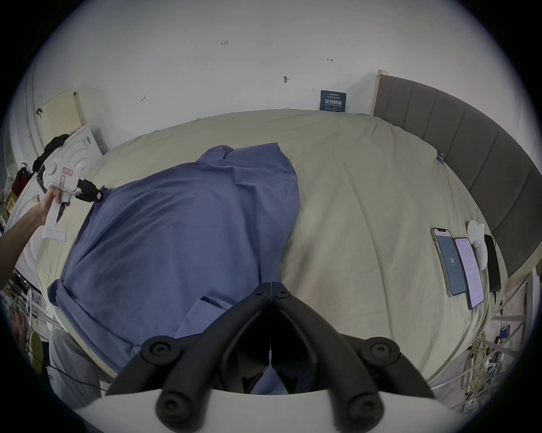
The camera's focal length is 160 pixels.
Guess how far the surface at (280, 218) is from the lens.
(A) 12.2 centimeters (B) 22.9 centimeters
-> B
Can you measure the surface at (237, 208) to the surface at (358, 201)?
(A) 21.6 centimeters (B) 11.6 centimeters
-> A
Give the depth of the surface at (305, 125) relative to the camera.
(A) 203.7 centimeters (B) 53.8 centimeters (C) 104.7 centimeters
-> B
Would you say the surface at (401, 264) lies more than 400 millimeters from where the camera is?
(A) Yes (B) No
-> B
